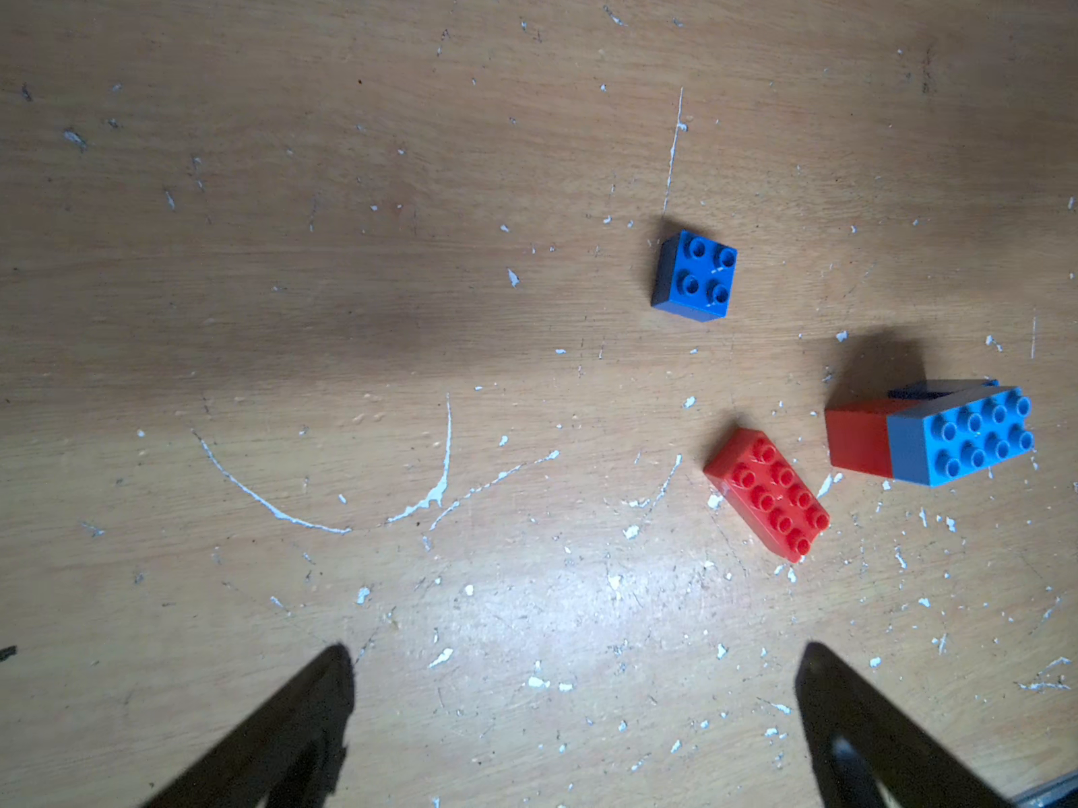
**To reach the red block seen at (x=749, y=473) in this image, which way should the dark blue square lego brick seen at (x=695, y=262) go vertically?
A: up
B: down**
B

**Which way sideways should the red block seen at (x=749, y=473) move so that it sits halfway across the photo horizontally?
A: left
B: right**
A

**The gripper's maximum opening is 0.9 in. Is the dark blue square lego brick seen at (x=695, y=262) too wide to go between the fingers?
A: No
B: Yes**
B

